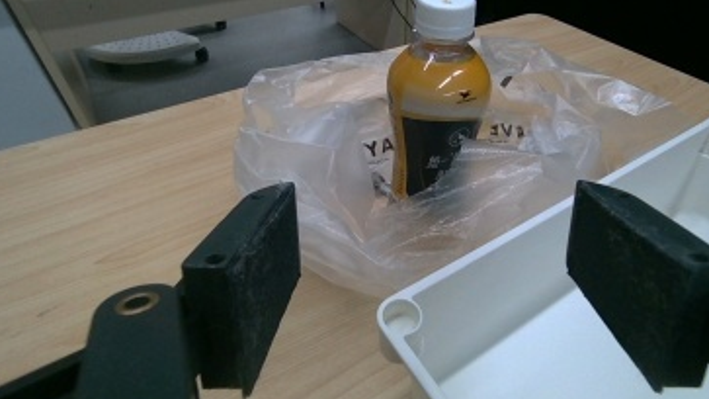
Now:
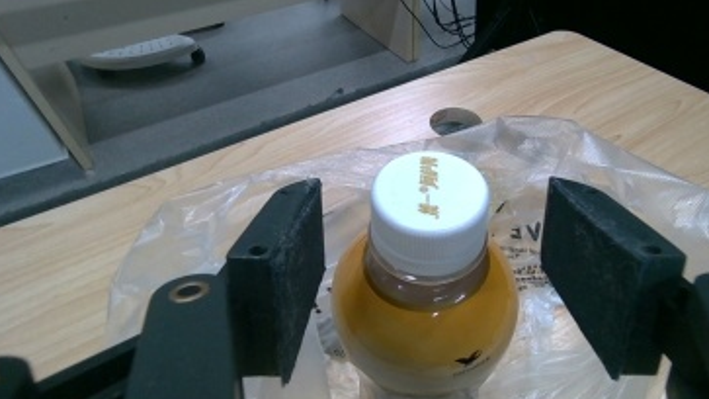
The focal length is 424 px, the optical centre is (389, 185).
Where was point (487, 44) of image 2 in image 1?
hidden
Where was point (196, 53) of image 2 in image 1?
[200, 52]
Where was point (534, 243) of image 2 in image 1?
[507, 138]
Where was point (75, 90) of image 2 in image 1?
[84, 81]
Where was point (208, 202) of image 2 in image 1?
[286, 75]
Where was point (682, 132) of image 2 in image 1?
[622, 79]
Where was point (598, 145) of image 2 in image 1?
[551, 57]
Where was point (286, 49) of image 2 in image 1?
[285, 51]
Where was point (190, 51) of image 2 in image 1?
[195, 49]
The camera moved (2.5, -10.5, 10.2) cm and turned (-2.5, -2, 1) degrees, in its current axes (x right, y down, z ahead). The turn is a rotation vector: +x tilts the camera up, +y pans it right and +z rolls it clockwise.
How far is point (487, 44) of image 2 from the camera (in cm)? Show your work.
Match in image 1: hidden, so can't triangulate
Depth ≈ 140.1 cm
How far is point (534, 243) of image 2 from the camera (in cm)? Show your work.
Match in image 1: (507, 138)
Lens distortion: small
Without the rotation = (507, 138) rotated by (2.5, 2, -1) degrees = (523, 116)
Shift in y = 116 − 243 = -127 px
Pixels from centre = 116 − 185 = -69 px
Depth = (focal length × move down − pixels from centre × move ahead) / shift = (424 × (-10.5) − (-69) × 10.2) / (-127) = (-4452 − (-703.8)) / (-127) = -3748.2 / (-127) = 29.5 cm
